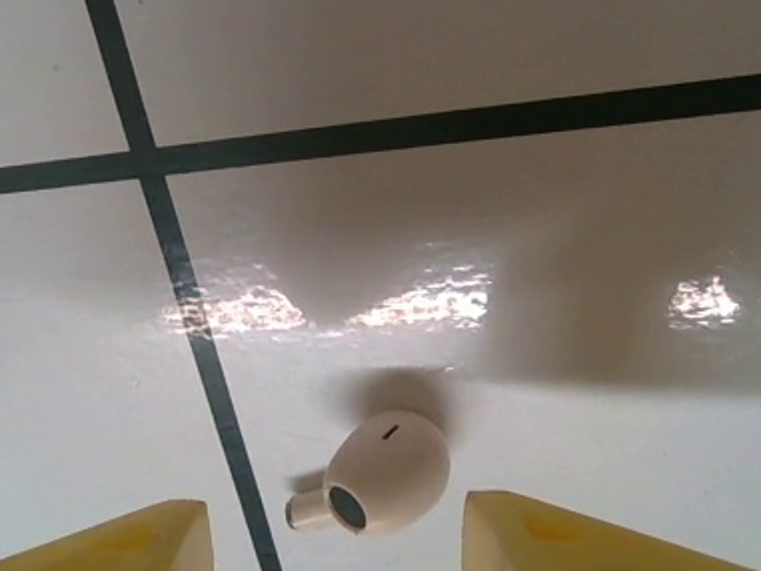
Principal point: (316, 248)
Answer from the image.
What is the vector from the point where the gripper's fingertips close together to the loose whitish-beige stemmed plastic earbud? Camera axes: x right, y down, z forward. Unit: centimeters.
(0.7, -0.4, 1.3)
